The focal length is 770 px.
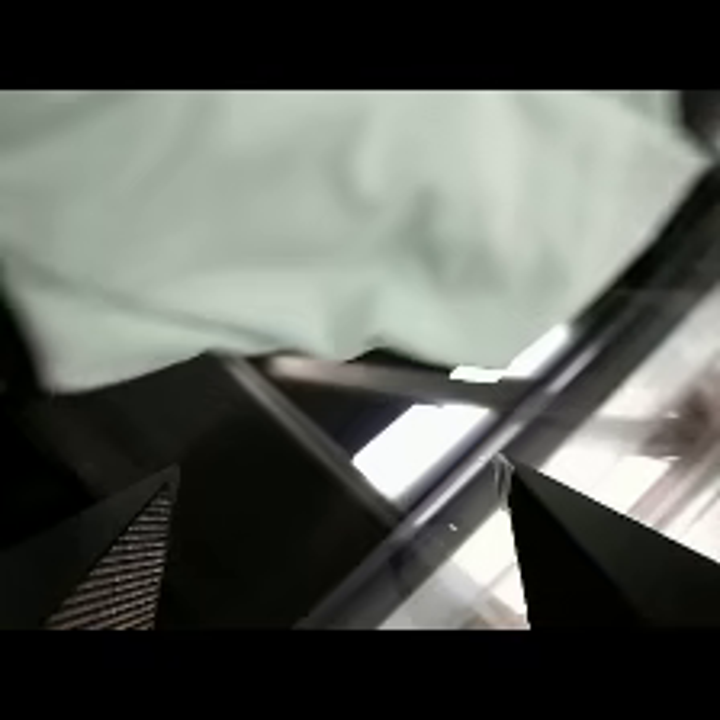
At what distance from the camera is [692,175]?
403 mm

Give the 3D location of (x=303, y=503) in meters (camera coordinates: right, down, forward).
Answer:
(-0.015, 0.060, 0.357)

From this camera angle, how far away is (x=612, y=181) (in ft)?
1.239

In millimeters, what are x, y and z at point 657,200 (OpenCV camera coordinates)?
(166, -89, 397)

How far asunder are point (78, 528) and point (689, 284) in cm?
40.7

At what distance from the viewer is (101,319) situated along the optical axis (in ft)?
0.910

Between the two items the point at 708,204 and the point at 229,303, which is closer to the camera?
the point at 229,303

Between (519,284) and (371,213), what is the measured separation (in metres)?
0.094

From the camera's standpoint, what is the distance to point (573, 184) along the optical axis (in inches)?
14.43

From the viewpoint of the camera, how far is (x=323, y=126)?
0.292m

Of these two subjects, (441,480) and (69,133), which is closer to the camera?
(69,133)

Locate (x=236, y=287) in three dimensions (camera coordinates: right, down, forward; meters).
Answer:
(-0.038, -0.033, 0.298)

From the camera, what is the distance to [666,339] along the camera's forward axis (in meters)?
0.434

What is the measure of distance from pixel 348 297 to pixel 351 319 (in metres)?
0.011

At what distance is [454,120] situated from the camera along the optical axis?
0.323 m

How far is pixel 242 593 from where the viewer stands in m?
0.357

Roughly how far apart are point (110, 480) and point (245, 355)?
0.073m

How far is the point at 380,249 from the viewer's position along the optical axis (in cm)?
32.8

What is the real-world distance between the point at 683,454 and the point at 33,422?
37.2cm

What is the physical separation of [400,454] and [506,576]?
0.378ft
